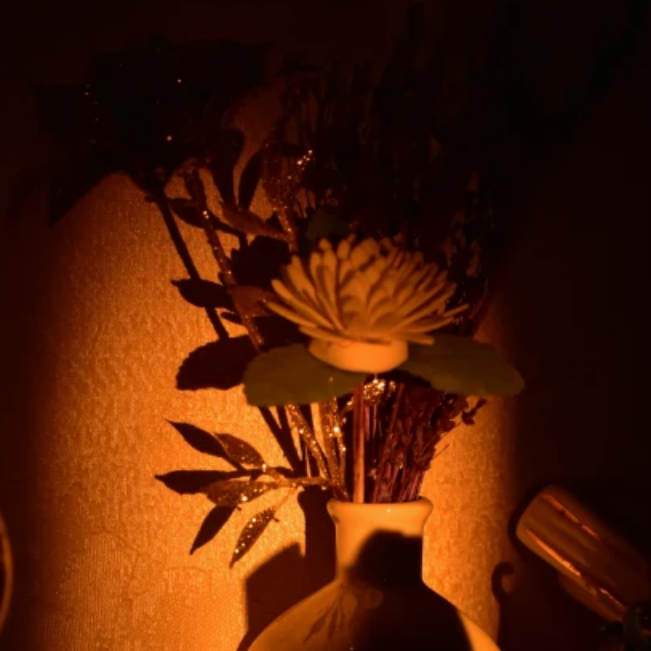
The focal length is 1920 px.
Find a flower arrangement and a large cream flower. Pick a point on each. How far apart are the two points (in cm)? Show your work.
Flower arrangement: at (322, 248), depth ≈ 77.9 cm
Large cream flower: at (363, 303), depth ≈ 76.9 cm
Offset in the image plane ≈ 2.8 cm
Depth offset = 77.9 − 76.9 = 1.0 cm
Straight-line distance = √(offset in the image plane² + depth offset²) = √(2.8² + 1.0²) = 3.0 cm
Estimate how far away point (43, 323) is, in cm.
86.5
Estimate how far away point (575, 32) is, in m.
0.964
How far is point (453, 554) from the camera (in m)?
0.952
